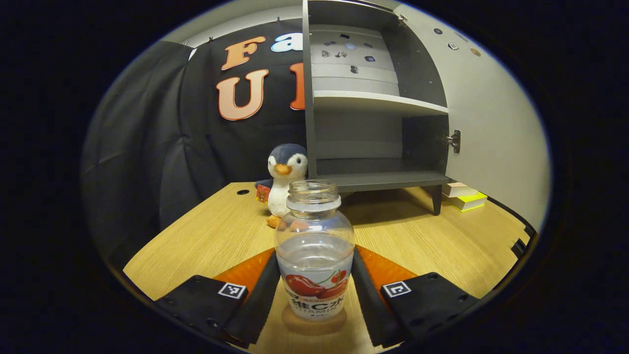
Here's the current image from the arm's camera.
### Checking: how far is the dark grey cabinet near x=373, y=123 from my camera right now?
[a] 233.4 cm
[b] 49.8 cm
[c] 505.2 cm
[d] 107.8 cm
[b]

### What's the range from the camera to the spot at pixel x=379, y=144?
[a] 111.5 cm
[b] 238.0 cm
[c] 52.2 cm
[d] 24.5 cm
[c]

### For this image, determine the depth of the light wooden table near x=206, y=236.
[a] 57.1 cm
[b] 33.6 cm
[b]

